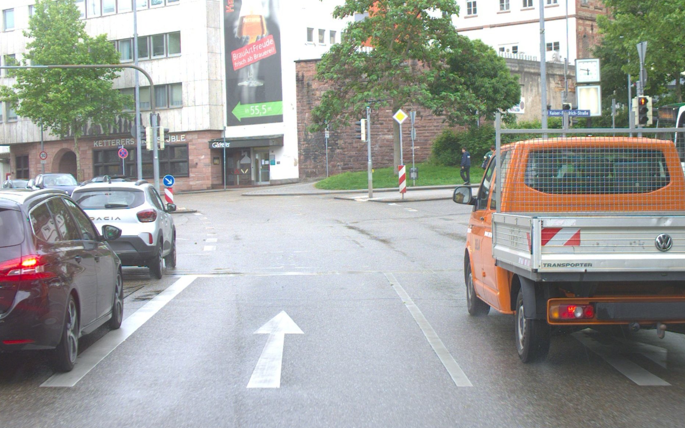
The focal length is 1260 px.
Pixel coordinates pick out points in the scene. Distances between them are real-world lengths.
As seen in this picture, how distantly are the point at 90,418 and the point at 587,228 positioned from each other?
15.9ft

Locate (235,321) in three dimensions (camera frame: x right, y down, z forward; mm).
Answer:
(-1139, 1141, 13480)

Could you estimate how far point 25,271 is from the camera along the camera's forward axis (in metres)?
9.00

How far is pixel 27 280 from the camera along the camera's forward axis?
29.6 feet

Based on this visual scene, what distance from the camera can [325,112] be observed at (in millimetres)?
62624

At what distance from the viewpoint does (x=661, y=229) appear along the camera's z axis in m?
11.2

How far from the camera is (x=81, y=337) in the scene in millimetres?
10003

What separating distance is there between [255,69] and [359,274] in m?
61.6

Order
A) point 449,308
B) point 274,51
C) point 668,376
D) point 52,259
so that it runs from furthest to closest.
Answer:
point 274,51 > point 449,308 > point 668,376 > point 52,259

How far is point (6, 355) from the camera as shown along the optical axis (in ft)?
29.1

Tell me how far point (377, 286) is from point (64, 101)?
64.3 metres

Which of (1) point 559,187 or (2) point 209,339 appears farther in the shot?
(2) point 209,339

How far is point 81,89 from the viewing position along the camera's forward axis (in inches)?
3135

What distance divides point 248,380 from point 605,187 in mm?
3654

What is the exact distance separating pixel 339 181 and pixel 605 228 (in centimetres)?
5253

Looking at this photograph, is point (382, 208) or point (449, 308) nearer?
point (449, 308)

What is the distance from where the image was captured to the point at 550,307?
928cm

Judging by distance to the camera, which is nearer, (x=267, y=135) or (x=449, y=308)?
(x=449, y=308)

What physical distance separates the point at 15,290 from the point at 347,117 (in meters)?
52.6

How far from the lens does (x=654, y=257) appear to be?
907cm

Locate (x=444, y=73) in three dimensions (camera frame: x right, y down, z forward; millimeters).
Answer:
(4920, -6779, 61133)

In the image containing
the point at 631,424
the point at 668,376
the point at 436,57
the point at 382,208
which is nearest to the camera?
the point at 631,424

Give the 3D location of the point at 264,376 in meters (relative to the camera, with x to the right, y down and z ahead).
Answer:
(-0.63, 1.29, 10.13)
